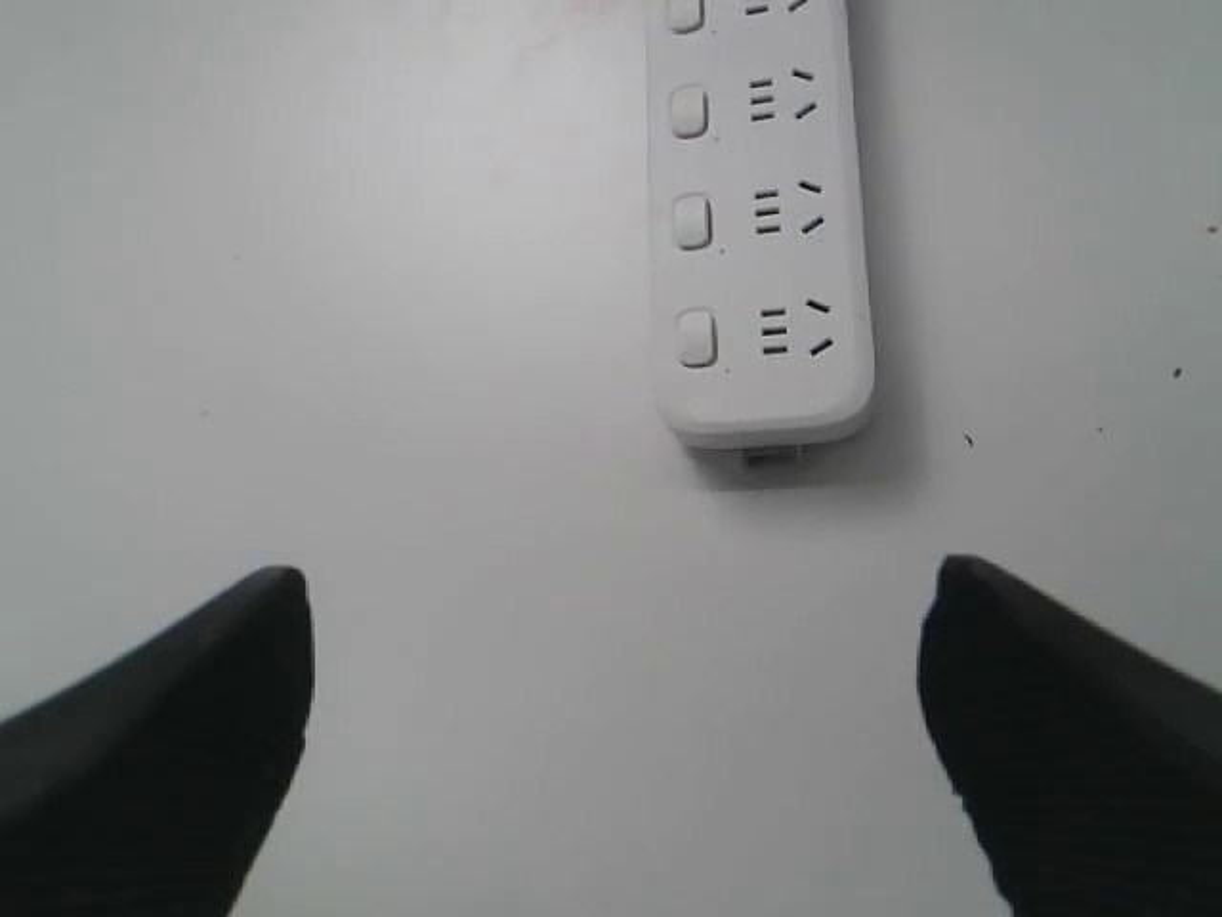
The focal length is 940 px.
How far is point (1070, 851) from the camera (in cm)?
8.8
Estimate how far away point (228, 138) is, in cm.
42.7
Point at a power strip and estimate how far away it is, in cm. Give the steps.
Location: (760, 287)
Opposite edges: (652, 225), (862, 222)
Size in pixels = sqrt((862 - 652)^2 + (225 - 222)^2) = 210 px
Physical size ≈ 6.9 cm
Distance from the camera = focal length * physical size / size in pixels = 940 * 6.9 / 210 = 30.9 cm
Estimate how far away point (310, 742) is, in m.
0.347
